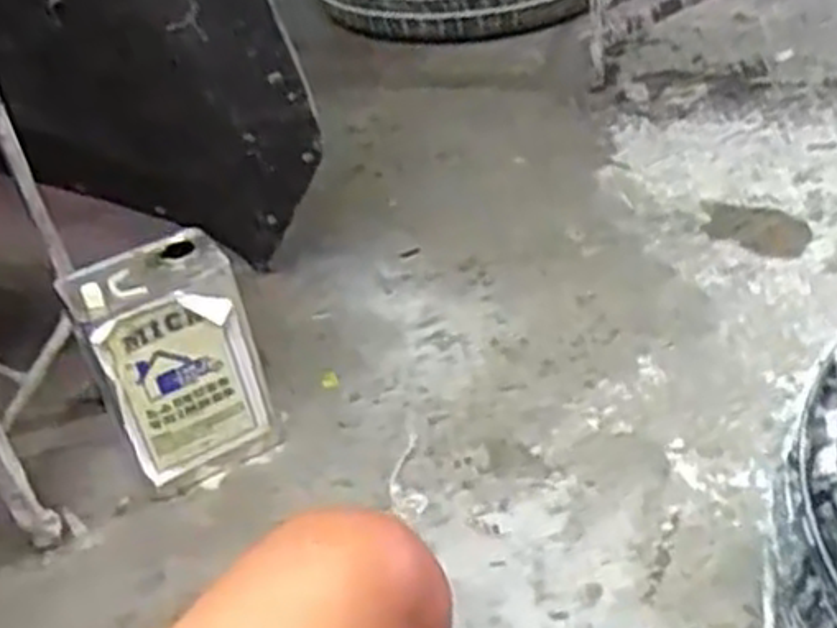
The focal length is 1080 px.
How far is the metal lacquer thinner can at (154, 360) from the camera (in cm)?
116.4
